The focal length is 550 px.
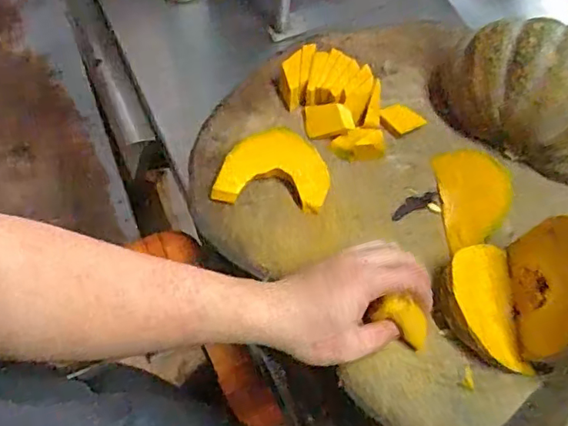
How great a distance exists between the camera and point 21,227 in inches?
13.68

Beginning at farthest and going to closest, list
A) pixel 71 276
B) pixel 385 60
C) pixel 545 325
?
pixel 385 60
pixel 545 325
pixel 71 276

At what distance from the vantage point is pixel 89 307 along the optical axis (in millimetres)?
346

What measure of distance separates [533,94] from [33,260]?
17.11 inches

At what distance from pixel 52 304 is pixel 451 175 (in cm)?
37.3

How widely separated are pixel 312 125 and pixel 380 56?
14.1 centimetres

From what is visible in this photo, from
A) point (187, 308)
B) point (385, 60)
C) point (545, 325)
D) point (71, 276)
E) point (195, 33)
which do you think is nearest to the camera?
point (71, 276)

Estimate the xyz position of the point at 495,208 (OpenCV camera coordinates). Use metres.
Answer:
(0.189, -0.004, 0.495)

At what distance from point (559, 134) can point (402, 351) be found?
0.251m

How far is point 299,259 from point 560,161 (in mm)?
267

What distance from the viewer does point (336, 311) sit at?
410 mm

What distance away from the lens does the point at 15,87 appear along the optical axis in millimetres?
1843

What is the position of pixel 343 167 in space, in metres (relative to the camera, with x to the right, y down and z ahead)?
(0.060, -0.046, 0.555)

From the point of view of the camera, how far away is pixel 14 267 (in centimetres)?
32.4

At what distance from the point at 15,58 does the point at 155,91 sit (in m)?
1.064

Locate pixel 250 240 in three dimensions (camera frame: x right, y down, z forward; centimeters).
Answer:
(-3.1, 2.5, 51.1)

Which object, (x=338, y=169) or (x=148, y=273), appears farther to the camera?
(x=338, y=169)

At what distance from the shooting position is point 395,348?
455 mm

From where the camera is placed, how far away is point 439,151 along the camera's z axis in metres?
0.553

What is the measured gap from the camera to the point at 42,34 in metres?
1.939

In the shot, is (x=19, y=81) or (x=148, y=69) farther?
(x=19, y=81)

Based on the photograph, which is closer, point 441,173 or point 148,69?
point 441,173

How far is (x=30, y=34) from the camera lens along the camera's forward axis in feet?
6.325
